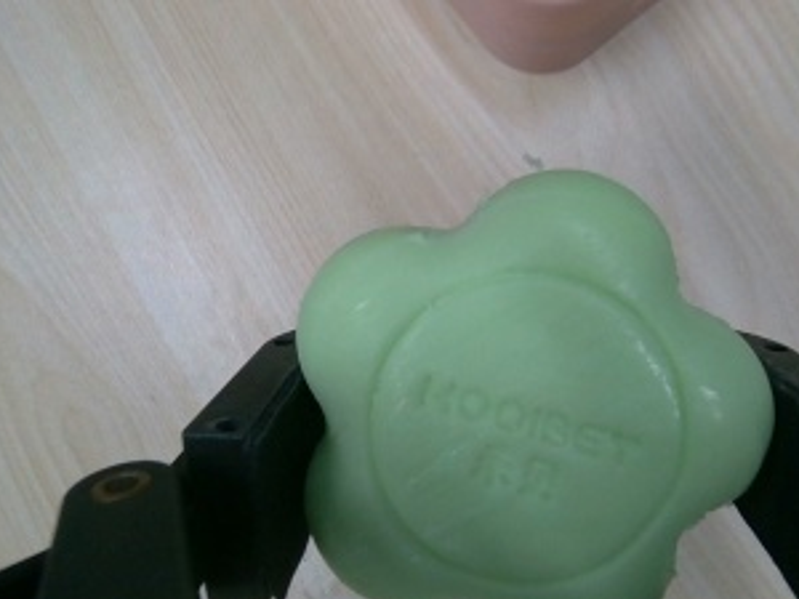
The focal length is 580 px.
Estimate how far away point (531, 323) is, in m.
0.07
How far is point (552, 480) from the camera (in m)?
0.07
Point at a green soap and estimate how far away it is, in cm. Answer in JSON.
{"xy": [547, 403], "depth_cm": 6.9}
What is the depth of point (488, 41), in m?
0.17
